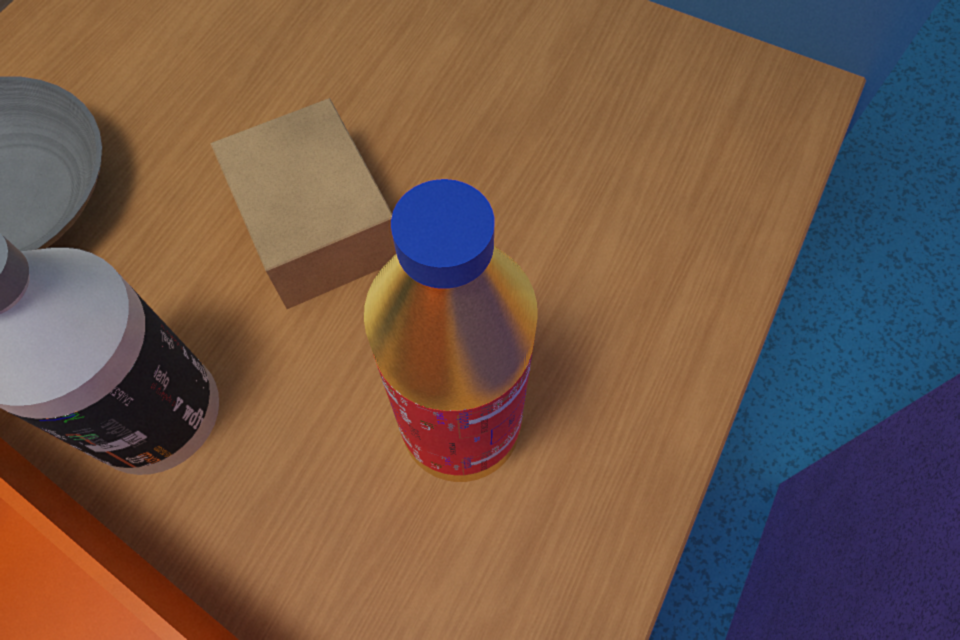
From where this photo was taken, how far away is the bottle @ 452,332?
around 23.8 cm

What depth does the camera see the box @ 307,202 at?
around 39.6 cm

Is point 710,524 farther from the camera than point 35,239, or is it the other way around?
point 710,524

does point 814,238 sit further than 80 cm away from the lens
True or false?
true

